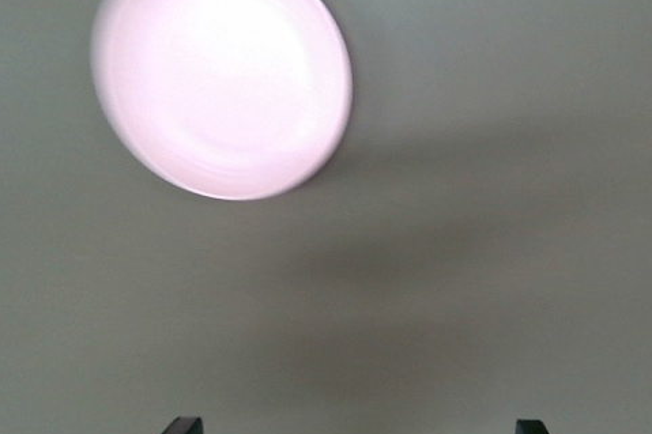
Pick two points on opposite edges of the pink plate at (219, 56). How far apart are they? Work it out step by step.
True size ≈ 20.3 cm
Edges: (93, 70), (349, 70)
Size in pixels = 349 − 93 = 256 px
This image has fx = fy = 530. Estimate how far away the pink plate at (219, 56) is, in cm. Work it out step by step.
Distance = focal length × true size ÷ size in pixels = 530 × 20.3 ÷ 256 = 42.0 cm
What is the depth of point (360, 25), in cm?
42.9
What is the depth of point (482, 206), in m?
0.48
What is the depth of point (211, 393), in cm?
54.7
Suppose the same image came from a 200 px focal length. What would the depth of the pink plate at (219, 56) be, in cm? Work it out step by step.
Distance = focal length × true size ÷ size in pixels = 200 × 20.3 ÷ 256 = 15.9 cm
